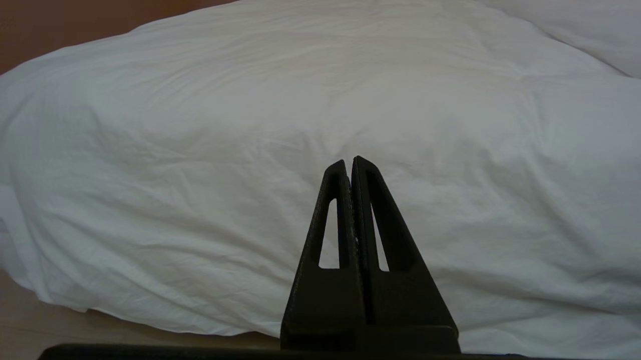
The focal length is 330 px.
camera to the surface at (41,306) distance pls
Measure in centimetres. Around 86.5 cm.
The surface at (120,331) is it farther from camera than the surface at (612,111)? Yes.
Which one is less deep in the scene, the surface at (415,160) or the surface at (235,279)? The surface at (415,160).
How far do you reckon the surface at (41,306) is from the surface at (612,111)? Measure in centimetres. Around 131.7 cm.
